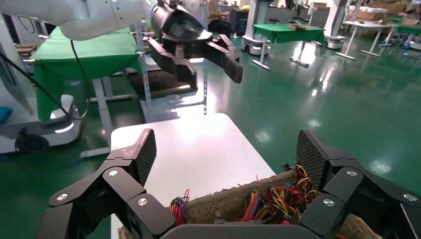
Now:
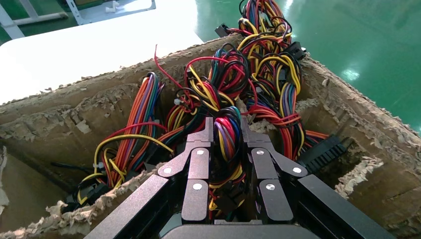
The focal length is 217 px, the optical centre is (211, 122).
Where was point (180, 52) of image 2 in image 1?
[266, 179]
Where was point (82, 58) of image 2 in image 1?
[166, 147]
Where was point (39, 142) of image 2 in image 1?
[198, 218]
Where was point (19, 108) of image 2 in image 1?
[199, 202]
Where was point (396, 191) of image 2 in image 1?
out of view
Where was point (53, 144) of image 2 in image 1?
[202, 220]
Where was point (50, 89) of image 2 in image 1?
[210, 194]
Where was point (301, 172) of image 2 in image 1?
on the gripper
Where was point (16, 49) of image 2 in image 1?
[122, 135]
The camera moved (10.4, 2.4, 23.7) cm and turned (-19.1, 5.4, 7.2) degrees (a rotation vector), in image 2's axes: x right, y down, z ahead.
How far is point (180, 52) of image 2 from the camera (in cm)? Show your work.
Match in image 1: (266, 179)
Lens distortion: small
With the camera's turn undone = (266, 179) rotated by (19.1, -5.4, -7.2) degrees = (245, 99)
Disparity in x = 245 − 180 = 65 px
Pixels from centre = 245 − 211 = 34 px
Depth = (focal length × move right − pixels from centre × move ahead) / disparity = (217 × 10.4 − 34 × 23.7) / 65 = (2256.8 − 805.8) / 65 = 1451 / 65 = 22.3 cm
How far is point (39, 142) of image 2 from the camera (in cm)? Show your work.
Match in image 1: (198, 218)
Lens distortion: small
With the camera's turn undone = (198, 218) rotated by (19.1, -5.4, -7.2) degrees = (186, 143)
Disparity in x = 186 − 39 = 147 px
Pixels from centre = 186 − 211 = -25 px
Depth = (focal length × move right − pixels from centre × move ahead) / disparity = (217 × 10.4 − (-25) × 23.7) / 147 = (2256.8 − (-592.5)) / 147 = 2849.3 / 147 = 19.4 cm
